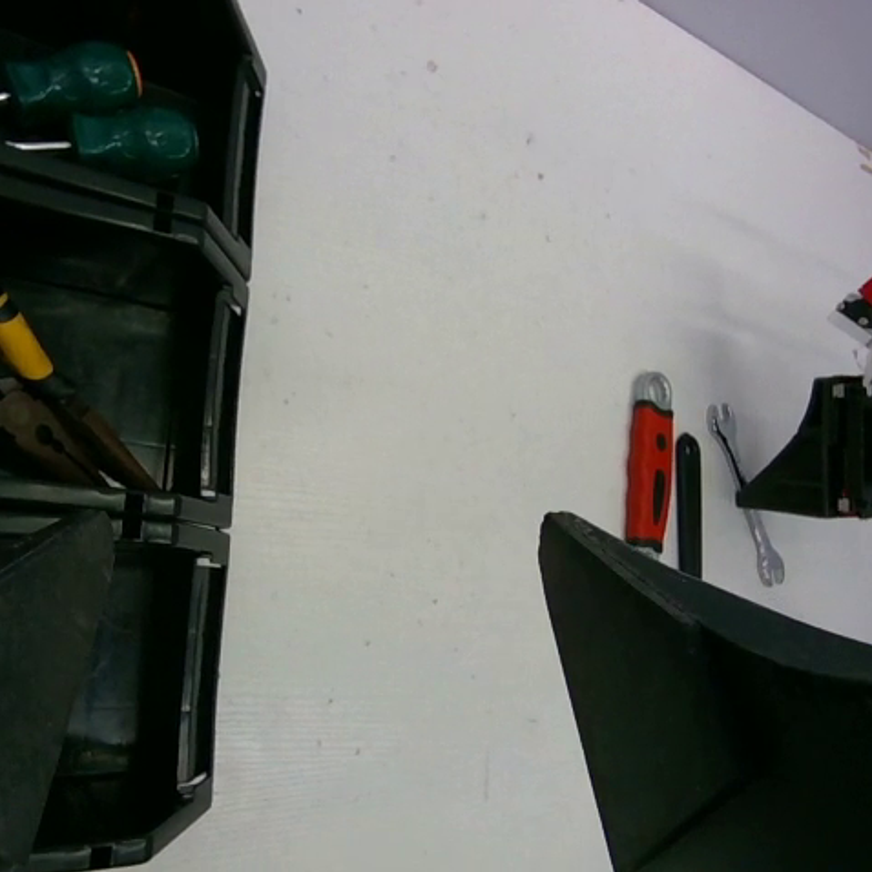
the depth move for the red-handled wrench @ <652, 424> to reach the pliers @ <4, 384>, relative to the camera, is closer
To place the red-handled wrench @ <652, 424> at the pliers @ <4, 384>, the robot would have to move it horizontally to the left in the image.
